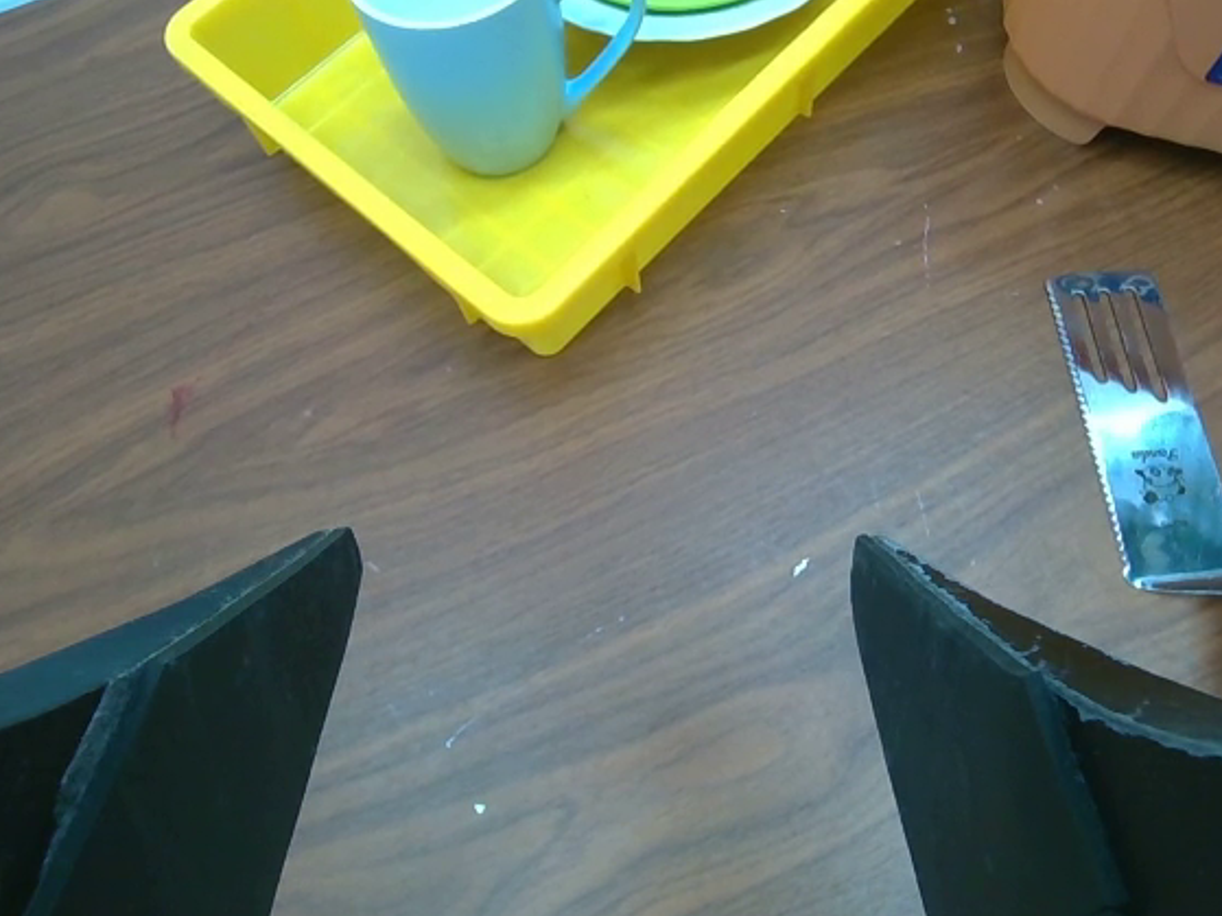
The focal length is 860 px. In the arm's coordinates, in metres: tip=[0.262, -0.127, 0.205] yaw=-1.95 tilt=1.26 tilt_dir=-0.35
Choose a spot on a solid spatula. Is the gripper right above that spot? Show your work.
Solid spatula: at (1170, 514)
Where the gripper would land: (665, 683)
Error right in the image ≈ 0.201 m
Error up in the image ≈ 0.061 m
Image right, in the arm's axes = (cos(yaw), sin(yaw)) = (cos(-1.95), sin(-1.95)) = (-0.370, -0.929)
Image up, in the arm's axes = (-sin(yaw), cos(yaw)) = (0.929, -0.370)
Move = error right · image right + error up · image up = 0.201 · (-0.370, -0.929) + 0.061 · (0.929, -0.370) = (-0.018, -0.209) m
Target = tip + move = (0.262, -0.127) + (-0.018, -0.209) = (0.244, -0.336) m
Length of the move = √((-0.018)² + (-0.209)²) = 0.210 m
Lined up (within 0.02 m)? 0.210 ≥ 0.02, so no
